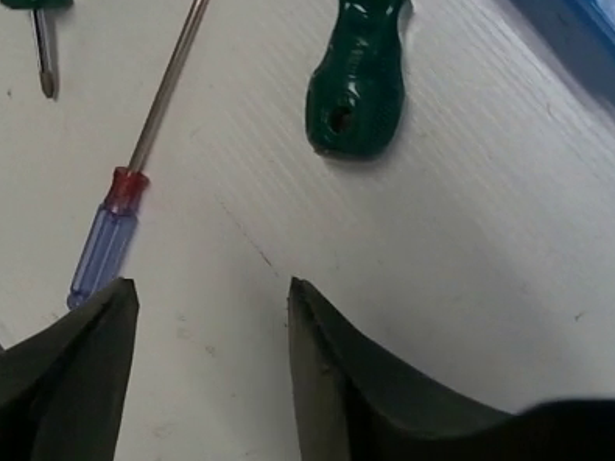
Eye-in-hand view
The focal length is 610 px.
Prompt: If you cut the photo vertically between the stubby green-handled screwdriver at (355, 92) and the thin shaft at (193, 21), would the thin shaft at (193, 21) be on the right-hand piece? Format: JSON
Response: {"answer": "no"}

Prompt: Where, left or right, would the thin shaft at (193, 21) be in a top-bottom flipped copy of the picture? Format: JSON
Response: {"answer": "left"}

